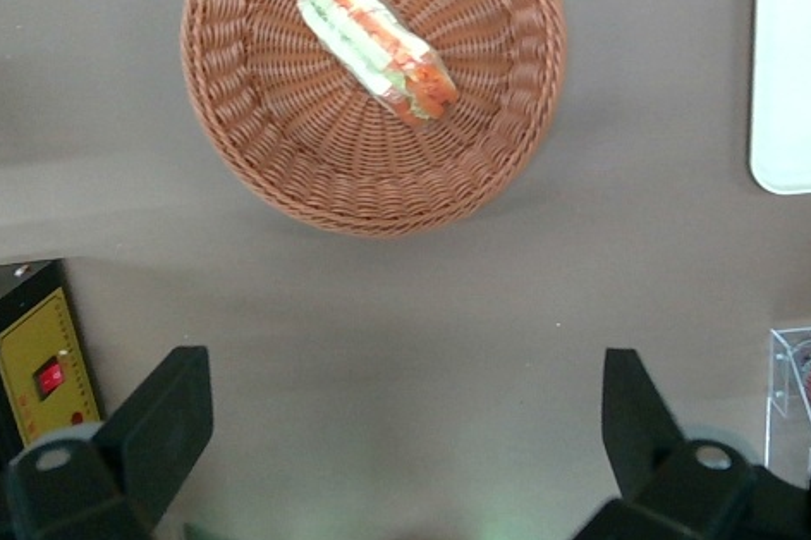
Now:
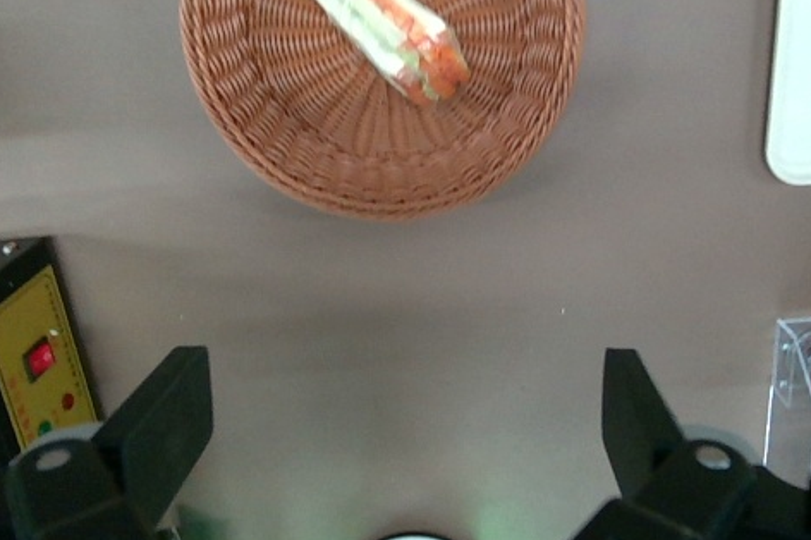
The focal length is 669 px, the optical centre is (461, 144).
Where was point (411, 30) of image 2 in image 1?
[396, 52]
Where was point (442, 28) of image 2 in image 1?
[426, 50]
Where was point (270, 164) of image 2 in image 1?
[268, 184]
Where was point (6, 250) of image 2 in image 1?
[18, 272]
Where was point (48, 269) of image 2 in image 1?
[59, 291]
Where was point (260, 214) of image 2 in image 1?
[261, 234]
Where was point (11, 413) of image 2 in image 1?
[21, 430]
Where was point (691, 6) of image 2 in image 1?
[671, 23]
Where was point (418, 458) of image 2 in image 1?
[420, 474]
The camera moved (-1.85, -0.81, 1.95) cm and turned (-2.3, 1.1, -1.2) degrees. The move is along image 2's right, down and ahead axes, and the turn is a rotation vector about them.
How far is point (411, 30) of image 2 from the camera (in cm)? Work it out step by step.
Same point in image 1: (396, 52)
Lens distortion: small
With the camera's turn undone = (396, 52) rotated by (2.3, -1.1, 1.2) degrees = (385, 23)
Shift in x = 385 − 411 = -26 px
Pixels from centre = 385 − 461 = -76 px
Depth = (focal length × move right − pixels from centre × move ahead) / shift = (669 × (-1.85) − (-76) × 1.95) / (-26) = (-1237.65 − (-148.2)) / (-26) = -1089.45 / (-26) = 41.9 cm
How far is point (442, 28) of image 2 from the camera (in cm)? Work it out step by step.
Same point in image 1: (426, 50)
Lens distortion: small
With the camera's turn undone = (426, 50) rotated by (2.3, -1.1, 1.2) degrees = (415, 21)
Shift in x = 415 − 442 = -27 px
Pixels from centre = 415 − 461 = -46 px
Depth = (focal length × move right − pixels from centre × move ahead) / shift = (669 × (-1.85) − (-46) × 1.95) / (-27) = (-1237.65 − (-89.7)) / (-27) = -1147.95 / (-27) = 42.5 cm
